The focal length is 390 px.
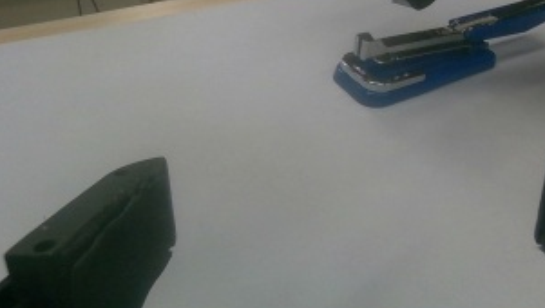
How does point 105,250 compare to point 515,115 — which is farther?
point 515,115

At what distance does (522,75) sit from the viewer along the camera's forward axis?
0.973 feet

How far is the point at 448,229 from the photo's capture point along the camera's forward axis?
0.191 meters

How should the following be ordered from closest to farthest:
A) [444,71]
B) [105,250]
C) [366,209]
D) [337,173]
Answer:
[105,250] → [366,209] → [337,173] → [444,71]

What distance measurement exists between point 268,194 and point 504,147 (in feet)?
0.496

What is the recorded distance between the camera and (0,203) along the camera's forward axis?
221 millimetres

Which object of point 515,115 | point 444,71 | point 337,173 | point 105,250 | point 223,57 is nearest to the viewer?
point 105,250

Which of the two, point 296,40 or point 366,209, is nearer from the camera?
point 366,209

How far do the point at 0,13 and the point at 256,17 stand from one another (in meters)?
1.153

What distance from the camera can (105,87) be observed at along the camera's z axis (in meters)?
0.304

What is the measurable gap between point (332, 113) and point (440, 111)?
0.077 m

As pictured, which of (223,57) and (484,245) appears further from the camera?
(223,57)

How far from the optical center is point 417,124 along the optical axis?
25.5 centimetres

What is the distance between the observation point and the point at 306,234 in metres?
0.194

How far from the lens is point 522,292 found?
16.2 centimetres

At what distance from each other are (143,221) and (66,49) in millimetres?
326

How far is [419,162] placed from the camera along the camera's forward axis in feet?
0.748

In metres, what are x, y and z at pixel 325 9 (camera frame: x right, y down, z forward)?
(0.055, -0.149, 0.401)

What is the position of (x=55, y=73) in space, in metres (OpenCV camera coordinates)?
(-0.166, -0.062, 0.321)

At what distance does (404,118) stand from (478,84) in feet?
0.266

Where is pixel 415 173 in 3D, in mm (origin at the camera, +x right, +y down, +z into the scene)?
(83, 11, 221)

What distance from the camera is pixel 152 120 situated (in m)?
0.271

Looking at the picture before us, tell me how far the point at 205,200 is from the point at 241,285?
56mm
